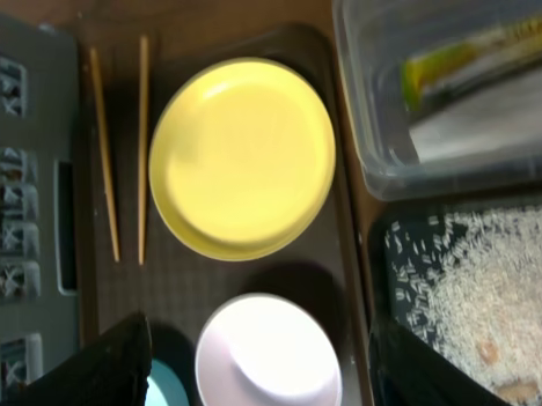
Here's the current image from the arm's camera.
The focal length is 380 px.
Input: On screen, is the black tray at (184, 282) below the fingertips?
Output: No.
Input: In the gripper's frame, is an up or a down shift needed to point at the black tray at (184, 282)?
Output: Down.
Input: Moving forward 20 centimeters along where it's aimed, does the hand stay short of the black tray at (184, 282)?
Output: Yes.
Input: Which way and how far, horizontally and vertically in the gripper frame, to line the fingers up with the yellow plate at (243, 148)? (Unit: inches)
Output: Left 0.5 inches, down 1.1 inches.
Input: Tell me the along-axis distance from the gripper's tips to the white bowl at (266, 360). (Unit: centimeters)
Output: 17.2 centimeters.
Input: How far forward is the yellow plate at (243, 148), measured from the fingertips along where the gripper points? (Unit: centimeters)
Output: 28.1 centimeters.
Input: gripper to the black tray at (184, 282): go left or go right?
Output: Left.
